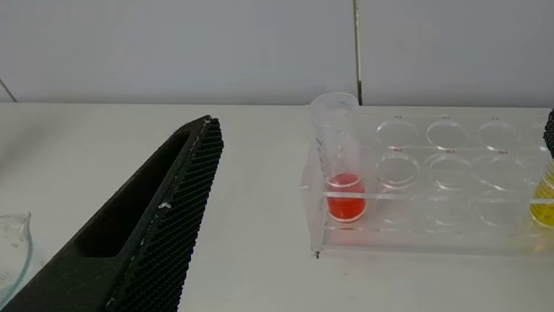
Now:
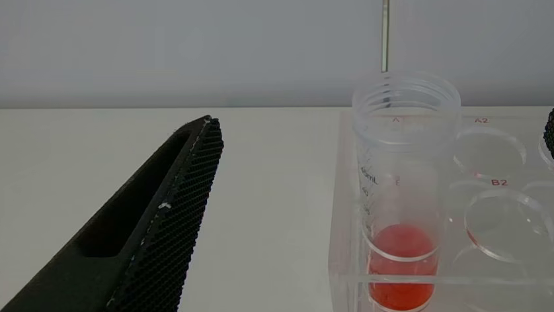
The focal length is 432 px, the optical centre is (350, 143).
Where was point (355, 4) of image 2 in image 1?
[333, 34]
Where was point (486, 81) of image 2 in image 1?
[427, 85]
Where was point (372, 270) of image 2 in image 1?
[326, 193]
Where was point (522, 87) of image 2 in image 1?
[453, 89]
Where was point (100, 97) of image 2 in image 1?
[160, 93]
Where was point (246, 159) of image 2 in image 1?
[260, 137]
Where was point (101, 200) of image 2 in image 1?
hidden
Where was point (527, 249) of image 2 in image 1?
[427, 191]
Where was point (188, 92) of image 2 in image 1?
[221, 91]
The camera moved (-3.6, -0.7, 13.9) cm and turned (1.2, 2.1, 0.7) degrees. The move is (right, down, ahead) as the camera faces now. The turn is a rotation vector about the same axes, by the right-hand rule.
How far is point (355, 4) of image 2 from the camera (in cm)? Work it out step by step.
Same point in image 1: (333, 34)
Lens distortion: small
With the camera's turn undone = (333, 34) rotated by (-1.2, -2.1, -0.7) degrees = (316, 44)
Disparity in y = 44 - 4 = 40 px
Pixels from centre = 44 - 143 = -99 px
Depth = (focal length · move down - pixels from centre · move ahead) / disparity = (432 · (-0.7) - (-99) · 13.9) / 40 = (-302.4 - (-1376.1)) / 40 = 1073.7 / 40 = 26.8 cm
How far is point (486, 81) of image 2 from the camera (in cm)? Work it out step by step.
Same point in image 1: (427, 85)
Lens distortion: small
With the camera's turn undone = (427, 85) rotated by (-1.2, -2.1, -0.7) degrees = (410, 94)
Disparity in x = 410 - 486 = -76 px
Pixels from centre = 410 - 350 = 60 px
Depth = (focal length · move right - pixels from centre · move ahead) / disparity = (432 · (-3.6) - 60 · 13.9) / (-76) = (-1555.2 - 834) / (-76) = -2389.2 / (-76) = 31.4 cm
